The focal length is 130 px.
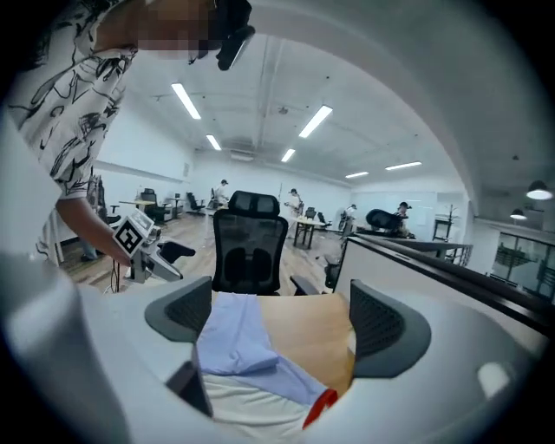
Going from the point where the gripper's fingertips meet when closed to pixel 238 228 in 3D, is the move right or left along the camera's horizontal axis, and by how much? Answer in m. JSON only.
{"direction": "left", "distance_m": 0.262}

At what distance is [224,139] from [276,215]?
5.232 meters

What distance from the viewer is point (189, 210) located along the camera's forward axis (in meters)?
5.151

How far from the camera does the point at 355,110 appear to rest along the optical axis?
89.53 inches

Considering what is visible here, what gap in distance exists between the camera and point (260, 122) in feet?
10.990

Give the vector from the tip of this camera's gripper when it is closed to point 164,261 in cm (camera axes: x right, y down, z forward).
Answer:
(-23.3, 3.9, 10.8)

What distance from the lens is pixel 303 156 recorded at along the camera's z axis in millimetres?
5430

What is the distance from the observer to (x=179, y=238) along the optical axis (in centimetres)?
250.9

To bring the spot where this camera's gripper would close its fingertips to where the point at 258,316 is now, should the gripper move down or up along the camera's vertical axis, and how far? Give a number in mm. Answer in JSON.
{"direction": "down", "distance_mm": 242}

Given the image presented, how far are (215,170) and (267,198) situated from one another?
5.532m

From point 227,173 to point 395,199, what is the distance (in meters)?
6.708

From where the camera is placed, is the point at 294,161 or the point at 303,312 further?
the point at 294,161

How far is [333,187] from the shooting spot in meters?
5.795

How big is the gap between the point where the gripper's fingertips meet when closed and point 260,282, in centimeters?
87.1

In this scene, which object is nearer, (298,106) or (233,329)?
(233,329)

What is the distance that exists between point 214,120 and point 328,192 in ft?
17.419

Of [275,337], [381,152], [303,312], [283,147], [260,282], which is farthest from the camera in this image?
[283,147]

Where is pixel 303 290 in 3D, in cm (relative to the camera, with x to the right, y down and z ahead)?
(13.2, 38.2, 62.9)

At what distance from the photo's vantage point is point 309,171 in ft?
18.763

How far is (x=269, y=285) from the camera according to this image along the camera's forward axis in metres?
0.883

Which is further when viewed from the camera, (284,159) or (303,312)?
(284,159)

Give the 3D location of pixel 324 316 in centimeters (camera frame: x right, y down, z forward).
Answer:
(15.4, 33.0, 36.3)

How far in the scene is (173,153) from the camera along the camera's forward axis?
11.824 feet

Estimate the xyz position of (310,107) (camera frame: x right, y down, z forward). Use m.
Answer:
(0.768, -2.700, 2.612)

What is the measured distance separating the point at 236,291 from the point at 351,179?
261.99 inches

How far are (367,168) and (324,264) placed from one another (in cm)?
463.7

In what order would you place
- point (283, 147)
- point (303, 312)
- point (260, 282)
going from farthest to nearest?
1. point (283, 147)
2. point (260, 282)
3. point (303, 312)
